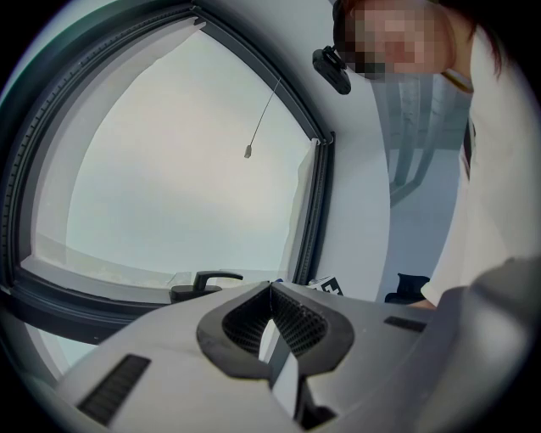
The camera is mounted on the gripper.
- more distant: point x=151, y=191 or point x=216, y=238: Point x=216, y=238
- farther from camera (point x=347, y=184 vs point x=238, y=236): Point x=347, y=184
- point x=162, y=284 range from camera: 8.2 inches
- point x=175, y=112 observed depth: 7.8 inches
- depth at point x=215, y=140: 11.0 inches
